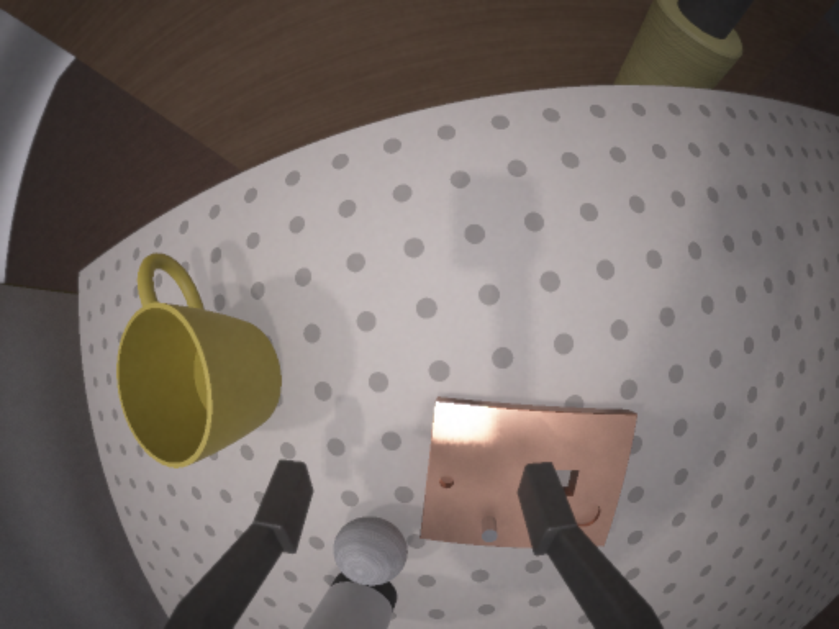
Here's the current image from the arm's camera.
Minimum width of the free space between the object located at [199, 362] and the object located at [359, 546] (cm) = 7.1
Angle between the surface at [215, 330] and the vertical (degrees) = 3
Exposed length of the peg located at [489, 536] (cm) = 1.4
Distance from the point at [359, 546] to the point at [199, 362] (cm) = 14.8
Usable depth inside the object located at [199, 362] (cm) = 5.9
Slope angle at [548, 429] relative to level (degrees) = 0
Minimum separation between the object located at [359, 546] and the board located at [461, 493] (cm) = 0.7
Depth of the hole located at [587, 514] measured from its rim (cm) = 0.3
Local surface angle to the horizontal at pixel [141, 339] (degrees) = 88
